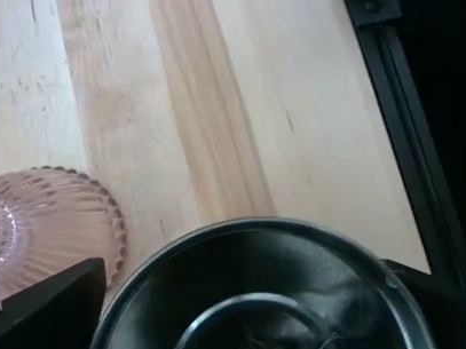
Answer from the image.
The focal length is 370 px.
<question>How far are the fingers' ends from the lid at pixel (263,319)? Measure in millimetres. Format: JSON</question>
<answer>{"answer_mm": 30}</answer>
